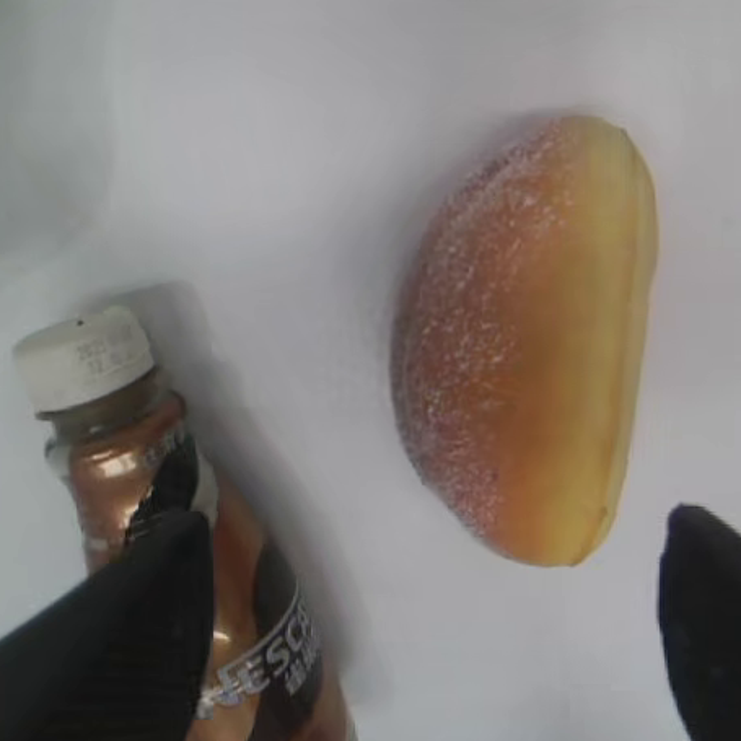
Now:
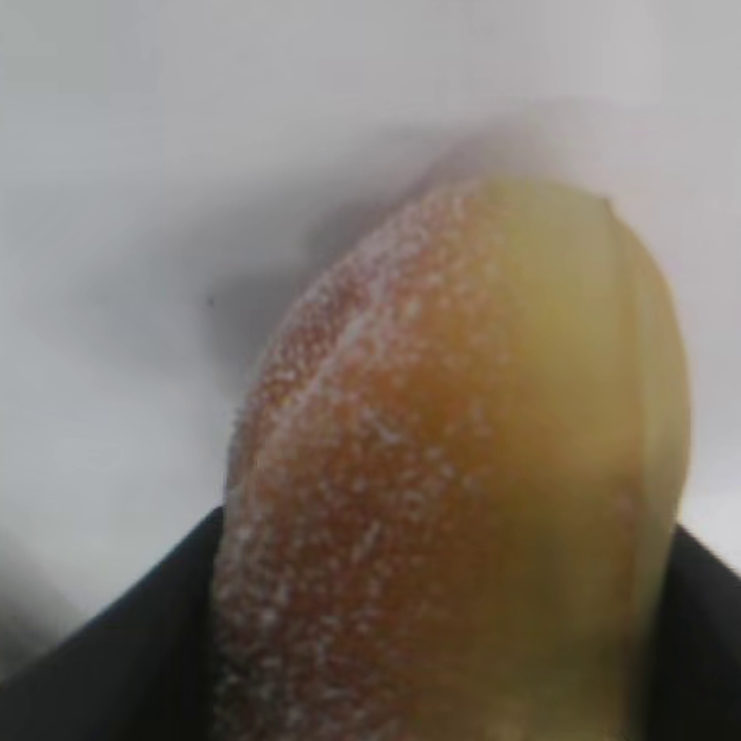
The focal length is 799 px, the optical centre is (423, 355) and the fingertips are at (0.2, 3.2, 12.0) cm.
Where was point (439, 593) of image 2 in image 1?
[544, 273]
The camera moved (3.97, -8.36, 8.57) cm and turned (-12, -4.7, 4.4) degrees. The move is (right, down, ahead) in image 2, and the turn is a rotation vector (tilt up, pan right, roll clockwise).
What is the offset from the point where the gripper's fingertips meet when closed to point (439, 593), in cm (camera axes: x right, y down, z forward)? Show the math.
In image 1: (544, 273)
Lens distortion: small
With the camera's turn undone = (544, 273) rotated by (12, 4.7, -4.4) degrees = (606, 82)
Shift in y = 82 - 593 = -511 px
Pixels from centre = 82 - 355 = -273 px
Depth = (focal length * move down - pixels from centre * move ahead) / shift = (799 * (-8.36) - (-273) * 8.57) / (-511) = (-6679.64 - (-2339.61)) / (-511) = -4340.03 / (-511) = 8.5 cm
Right of the camera = (x - centre x) * depth / focal length = (439 - 423) * 8.5 / 799 = 0.2 cm
Down from the camera = (y - centre y) * depth / focal length = (593 - 355) * 8.5 / 799 = 2.5 cm
Offset = (right, down, depth) - fingertips = (0.2, 2.5, 8.5) - (0.2, 3.2, 12.0) = (0.0, -0.7, -3.5) cm
Would the fingertips close on that exact spot? no
